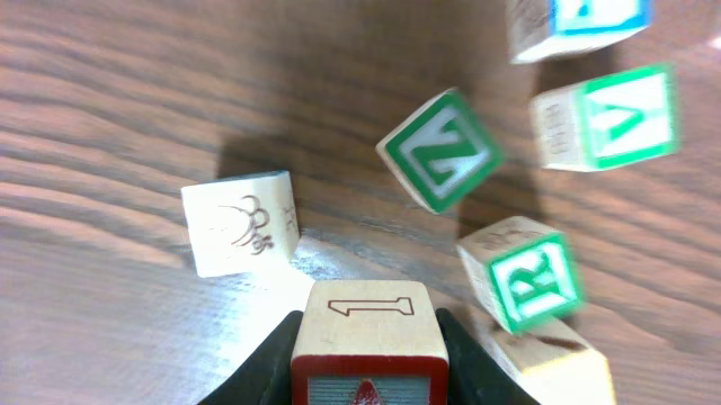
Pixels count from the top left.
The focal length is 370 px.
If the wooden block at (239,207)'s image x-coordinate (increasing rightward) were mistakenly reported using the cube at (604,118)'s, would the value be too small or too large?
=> Too large
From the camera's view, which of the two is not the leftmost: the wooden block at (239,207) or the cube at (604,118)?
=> The cube
